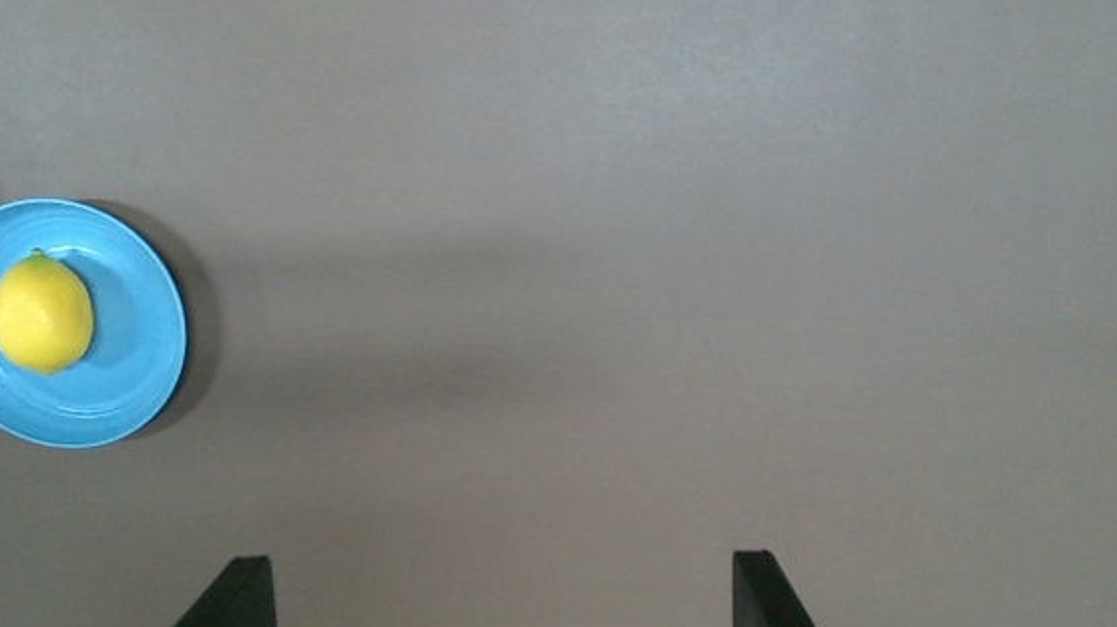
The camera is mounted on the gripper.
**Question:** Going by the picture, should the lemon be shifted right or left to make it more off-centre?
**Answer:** left

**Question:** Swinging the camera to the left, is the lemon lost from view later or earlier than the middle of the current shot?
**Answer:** later

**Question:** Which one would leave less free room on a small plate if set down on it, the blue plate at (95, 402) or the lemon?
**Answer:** the blue plate

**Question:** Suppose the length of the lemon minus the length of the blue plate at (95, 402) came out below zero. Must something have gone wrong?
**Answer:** no

